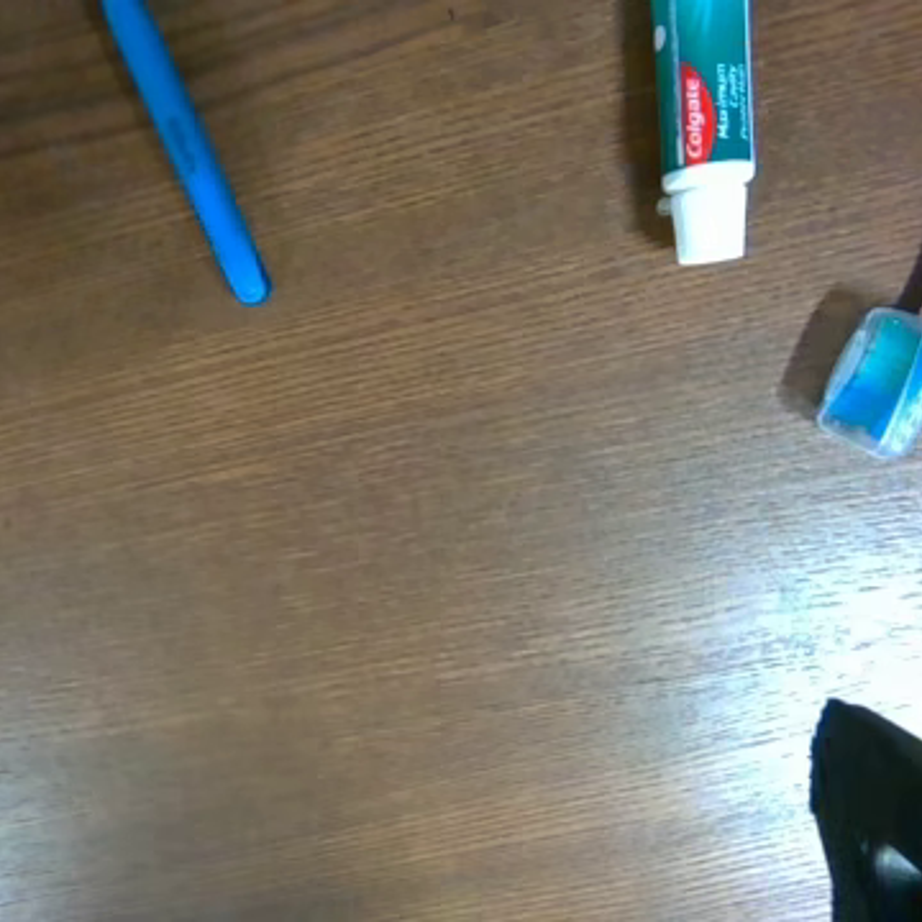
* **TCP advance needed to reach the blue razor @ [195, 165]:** 17 centimetres
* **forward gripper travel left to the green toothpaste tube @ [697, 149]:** 15 centimetres
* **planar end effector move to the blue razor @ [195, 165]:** Left 4 centimetres and up 5 centimetres
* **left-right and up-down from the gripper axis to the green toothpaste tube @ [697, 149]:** Right 8 centimetres and up 6 centimetres
